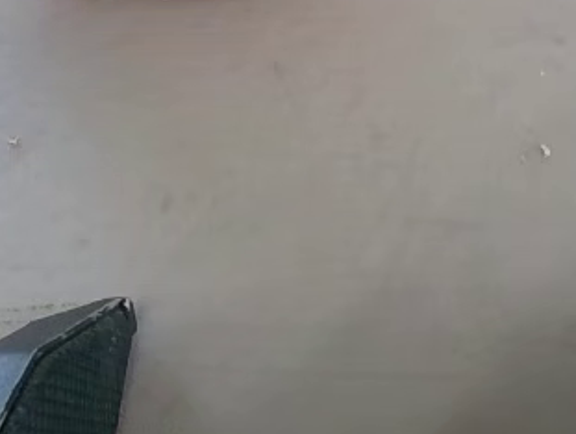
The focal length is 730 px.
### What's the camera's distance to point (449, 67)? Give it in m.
0.14 m

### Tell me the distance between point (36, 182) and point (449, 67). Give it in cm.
8 cm

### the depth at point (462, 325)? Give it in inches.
4 in

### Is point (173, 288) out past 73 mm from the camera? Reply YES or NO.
YES

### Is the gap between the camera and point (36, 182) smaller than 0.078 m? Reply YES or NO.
NO

